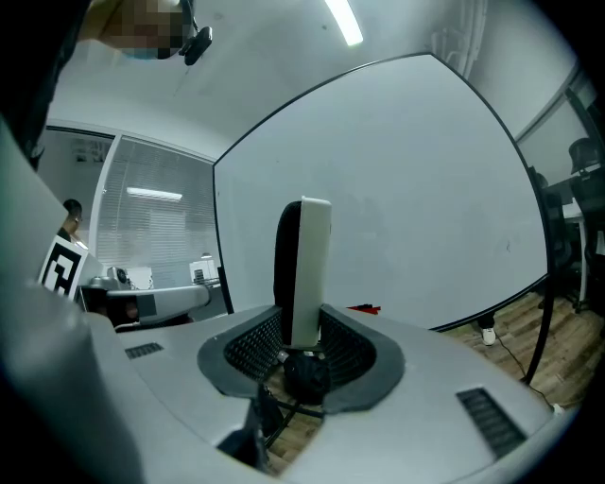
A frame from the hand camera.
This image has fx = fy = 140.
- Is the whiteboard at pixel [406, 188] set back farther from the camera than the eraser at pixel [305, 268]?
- Yes
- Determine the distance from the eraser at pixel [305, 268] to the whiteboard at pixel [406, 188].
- 307 mm
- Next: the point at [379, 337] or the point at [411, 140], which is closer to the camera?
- The point at [379, 337]
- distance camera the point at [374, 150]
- 290 mm
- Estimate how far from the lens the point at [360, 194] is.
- 310 mm
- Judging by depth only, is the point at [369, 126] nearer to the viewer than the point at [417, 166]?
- No
